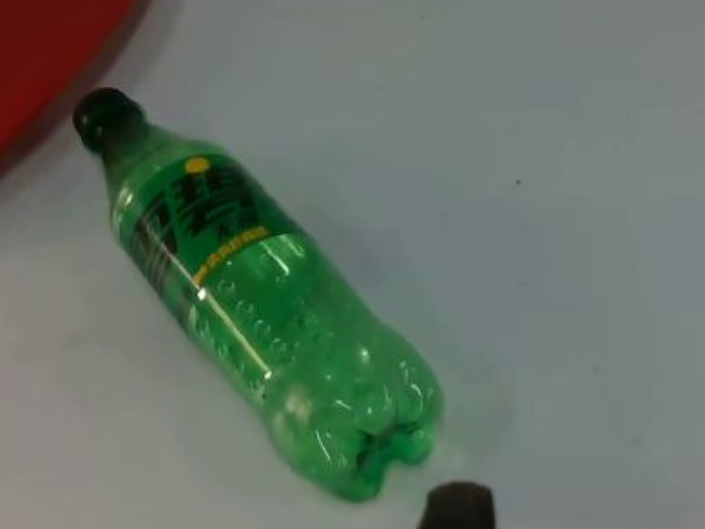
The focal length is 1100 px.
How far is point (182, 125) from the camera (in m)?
0.567
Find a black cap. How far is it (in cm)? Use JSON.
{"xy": [104, 111], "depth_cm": 52.0}
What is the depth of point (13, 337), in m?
0.486
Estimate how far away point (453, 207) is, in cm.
52.3
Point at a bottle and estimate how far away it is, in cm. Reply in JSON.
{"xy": [345, 395], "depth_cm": 40.9}
